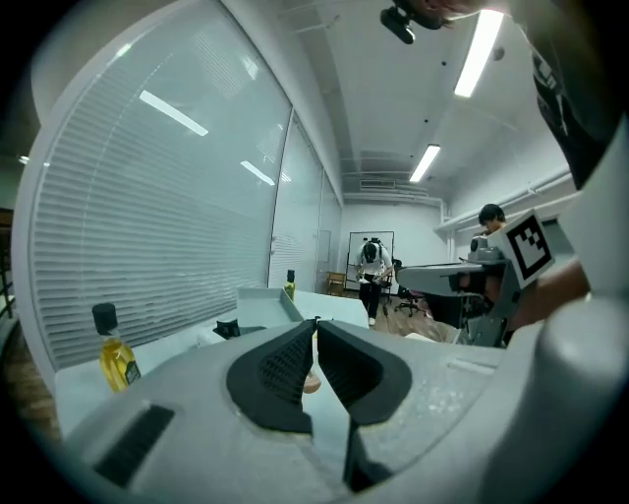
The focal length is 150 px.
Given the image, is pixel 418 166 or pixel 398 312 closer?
pixel 418 166

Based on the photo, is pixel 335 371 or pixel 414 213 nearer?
pixel 335 371

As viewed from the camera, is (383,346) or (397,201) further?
(397,201)

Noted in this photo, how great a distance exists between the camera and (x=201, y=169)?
45.8cm

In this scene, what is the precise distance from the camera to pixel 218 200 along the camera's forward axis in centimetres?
56.0

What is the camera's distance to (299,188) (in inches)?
52.25

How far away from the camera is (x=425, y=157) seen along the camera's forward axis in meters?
1.830

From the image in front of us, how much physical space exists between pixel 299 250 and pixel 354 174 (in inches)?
105.32

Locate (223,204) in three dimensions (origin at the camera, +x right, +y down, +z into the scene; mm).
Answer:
(-409, -206, 588)

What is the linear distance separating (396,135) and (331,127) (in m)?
1.135

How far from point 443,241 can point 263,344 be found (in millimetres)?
4419

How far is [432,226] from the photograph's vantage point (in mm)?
3123

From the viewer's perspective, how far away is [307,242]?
161.8cm

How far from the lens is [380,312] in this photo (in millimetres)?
2793

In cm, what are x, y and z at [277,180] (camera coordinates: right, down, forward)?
(-26.6, -49.1, 97.6)

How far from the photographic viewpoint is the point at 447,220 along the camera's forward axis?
9.485 ft

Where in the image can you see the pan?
(262, 301)

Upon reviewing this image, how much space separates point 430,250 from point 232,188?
13.523ft
